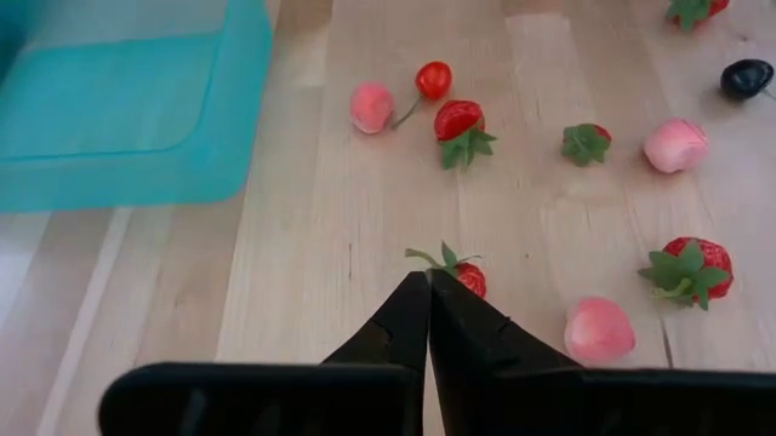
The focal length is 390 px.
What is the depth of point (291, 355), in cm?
20.7
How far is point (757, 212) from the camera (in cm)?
21.6
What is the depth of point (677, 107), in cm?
25.3
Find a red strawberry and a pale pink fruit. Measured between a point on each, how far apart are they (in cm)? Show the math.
Red strawberry: pixel (691, 271), depth ≈ 18.3 cm
Pale pink fruit: pixel (677, 143), depth ≈ 21.6 cm
Difference in the image plane ≈ 6.9 cm
Depth difference = 21.6 - 18.3 = 3.3 cm
Straight-line distance = sqrt(difference in the image plane^2 + depth difference^2) = sqrt(6.9^2 + 3.3^2) = 7.6 cm
